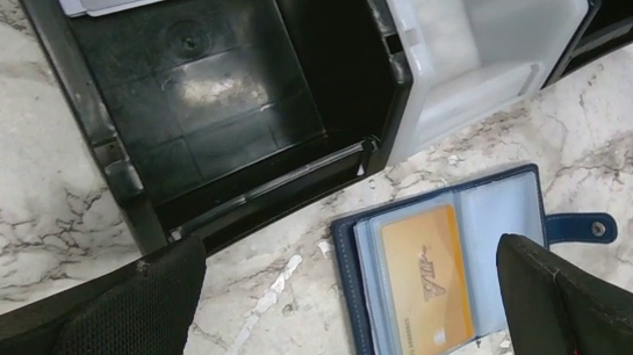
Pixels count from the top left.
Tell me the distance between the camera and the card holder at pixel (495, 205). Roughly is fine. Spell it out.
Thirty-two centimetres.
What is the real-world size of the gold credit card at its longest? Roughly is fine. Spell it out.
Nine centimetres.
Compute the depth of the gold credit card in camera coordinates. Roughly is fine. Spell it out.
Twenty-nine centimetres.
